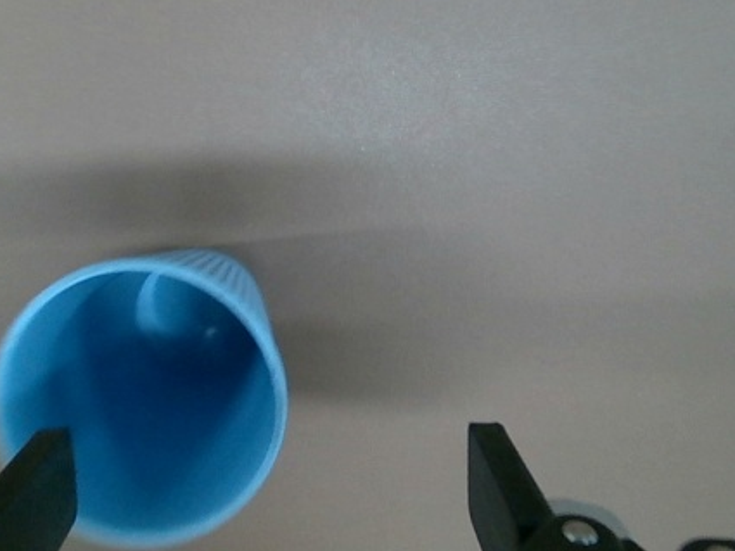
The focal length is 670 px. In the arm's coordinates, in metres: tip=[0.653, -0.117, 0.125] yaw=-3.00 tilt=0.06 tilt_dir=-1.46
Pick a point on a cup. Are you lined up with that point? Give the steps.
Cup: at (147, 354)
Spot straight below the gripper: (287, 315)
Gap right in the image ≈ -0.058 m
Gap up in the image ≈ -0.013 m
Image right, in the arm's axes = (cos(yaw), sin(yaw)) = (cos(-3.00), sin(-3.00)) = (-0.990, -0.141)
Image up, in the arm's axes = (-sin(yaw), cos(yaw)) = (0.141, -0.990)
Move = gap right * image right + gap up * image up = -0.058 * (-0.990, -0.141) + (-0.013) * (0.141, -0.990) = (0.056, 0.021) m
Goal = tip + move = (0.653, -0.117) + (0.056, 0.021) = (0.709, -0.096) m
Length of the move = sqrt(0.056^2 + 0.021^2) = 0.060 m
Lined up (within 0.02 m)? 0.060 >= 0.02, so no
